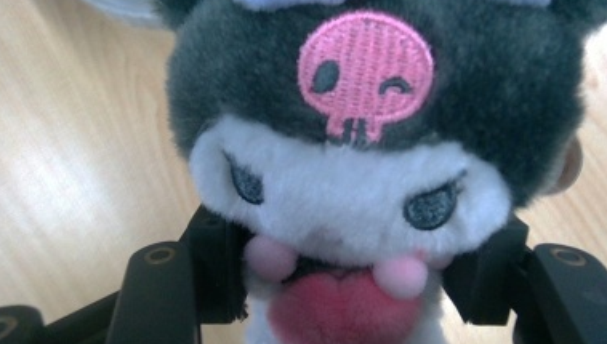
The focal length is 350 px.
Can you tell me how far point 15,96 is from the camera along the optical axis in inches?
8.37

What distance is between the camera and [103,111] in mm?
213

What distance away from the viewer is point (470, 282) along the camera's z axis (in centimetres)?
7.5

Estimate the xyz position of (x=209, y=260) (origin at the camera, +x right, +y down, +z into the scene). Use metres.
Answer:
(-0.020, 0.019, 0.074)

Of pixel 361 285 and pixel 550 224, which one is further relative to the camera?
pixel 550 224

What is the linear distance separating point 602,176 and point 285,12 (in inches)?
9.68

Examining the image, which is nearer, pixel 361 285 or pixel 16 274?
pixel 361 285

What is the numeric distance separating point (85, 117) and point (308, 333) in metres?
0.21

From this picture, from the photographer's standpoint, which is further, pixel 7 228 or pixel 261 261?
pixel 7 228

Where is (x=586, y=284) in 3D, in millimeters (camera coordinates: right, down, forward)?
(49, 20, 60)

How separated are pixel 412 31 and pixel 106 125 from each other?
0.21 metres

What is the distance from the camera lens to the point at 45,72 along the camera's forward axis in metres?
0.21

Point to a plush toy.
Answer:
[346,157]

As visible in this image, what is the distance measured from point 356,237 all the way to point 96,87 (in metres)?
0.21

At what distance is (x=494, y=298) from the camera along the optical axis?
75mm

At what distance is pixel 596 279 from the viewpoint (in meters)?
0.06

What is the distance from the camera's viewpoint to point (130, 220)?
212 mm

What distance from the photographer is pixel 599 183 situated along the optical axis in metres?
0.21
